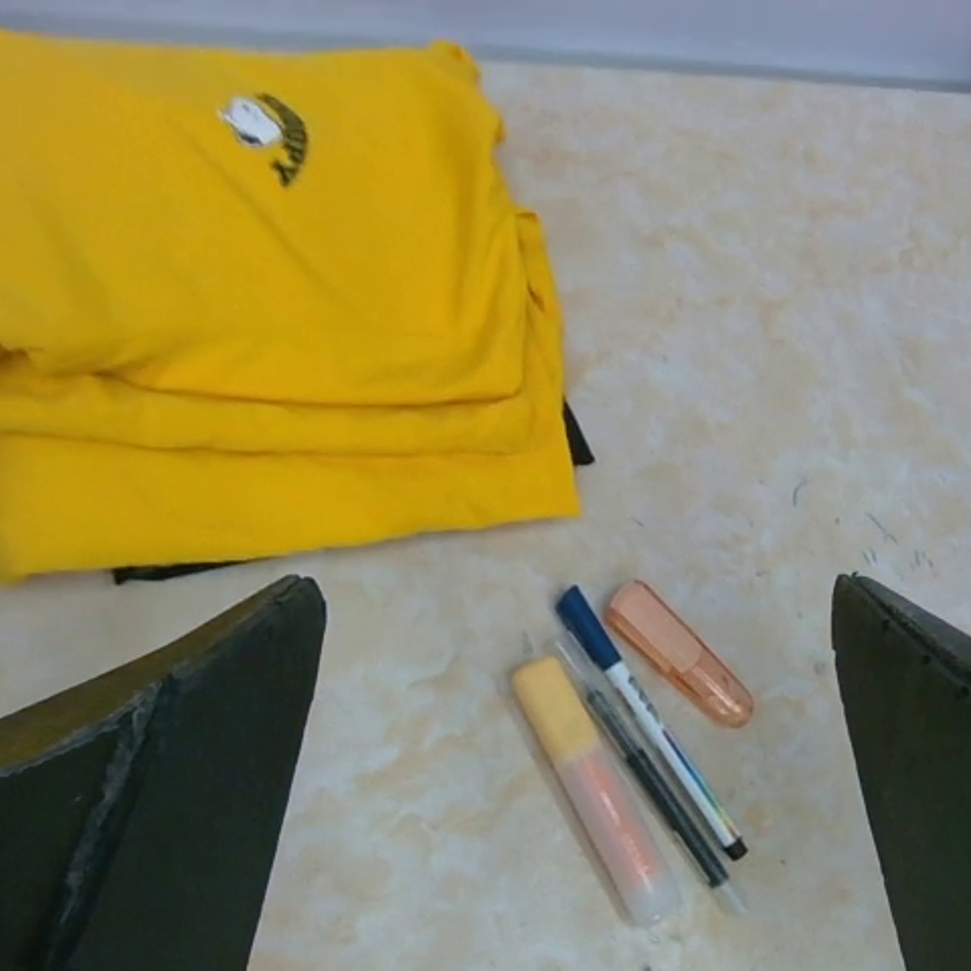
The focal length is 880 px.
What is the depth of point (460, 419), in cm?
39.9
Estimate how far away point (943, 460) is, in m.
0.543
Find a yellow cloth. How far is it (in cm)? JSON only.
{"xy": [231, 318], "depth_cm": 37.9}
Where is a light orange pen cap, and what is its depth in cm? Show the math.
Pixel: (642, 618)
Edge pixels: (616, 593), (745, 721)
Size in pixels = √((745 − 616)² + (721 − 593)²) = 182 px
True size ≈ 8.5 cm
Depth = focal length × true size / size in pixels = 880 × 8.5 / 182 = 41.1 cm
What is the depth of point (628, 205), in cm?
55.9
